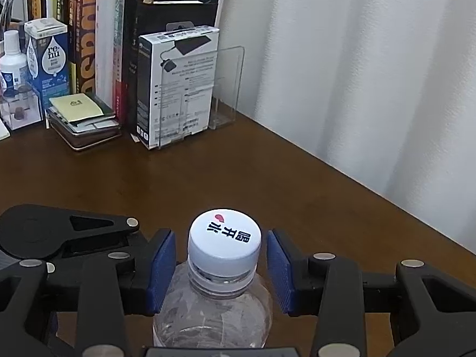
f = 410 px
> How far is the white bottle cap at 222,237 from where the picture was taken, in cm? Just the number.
15.0
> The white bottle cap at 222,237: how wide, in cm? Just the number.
2.7
